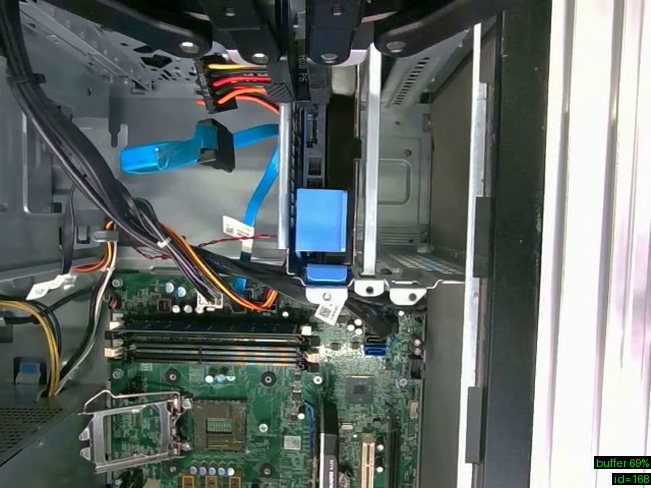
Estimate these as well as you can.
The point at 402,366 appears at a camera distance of 0.314 metres.
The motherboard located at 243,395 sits 0.315 metres from the camera.
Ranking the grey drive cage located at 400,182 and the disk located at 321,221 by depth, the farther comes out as the grey drive cage.
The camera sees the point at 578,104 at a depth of 0.324 metres.
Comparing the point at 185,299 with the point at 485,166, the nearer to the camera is the point at 485,166.
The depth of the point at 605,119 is 0.324 metres.
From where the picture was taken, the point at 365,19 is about 0.102 metres away.
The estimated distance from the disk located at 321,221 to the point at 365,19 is 0.083 metres.
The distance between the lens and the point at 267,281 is 0.245 metres.
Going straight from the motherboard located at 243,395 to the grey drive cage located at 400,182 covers 0.209 metres.
